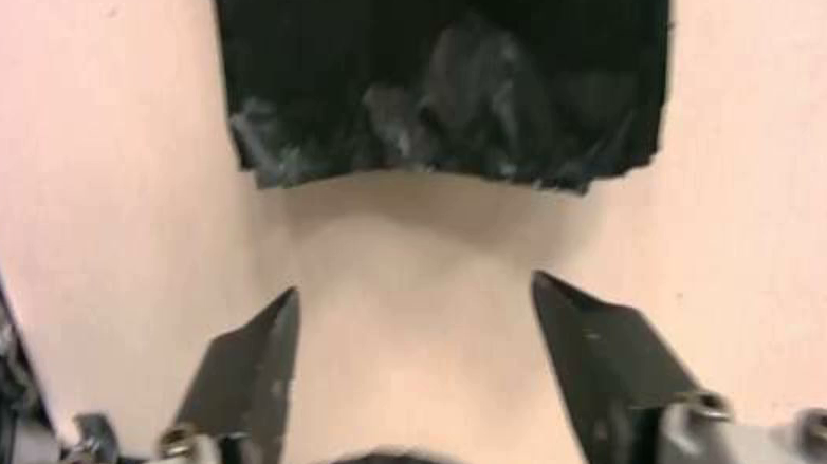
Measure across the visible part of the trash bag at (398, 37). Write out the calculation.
Actual size ≈ 29.2 cm
Endpoints: (221, 37), (666, 37)
Size in the image = 666 - 221 = 445 px
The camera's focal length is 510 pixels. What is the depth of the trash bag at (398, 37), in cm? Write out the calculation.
Depth = focal length × actual size / size in the image = 510 × 29.2 / 445 = 33.5 cm
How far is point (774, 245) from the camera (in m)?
0.384
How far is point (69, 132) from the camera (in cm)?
55.3
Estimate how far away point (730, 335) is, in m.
0.421
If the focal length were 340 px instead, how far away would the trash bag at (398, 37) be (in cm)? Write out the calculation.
Depth = focal length × actual size / size in the image = 340 × 29.2 / 445 = 22.3 cm
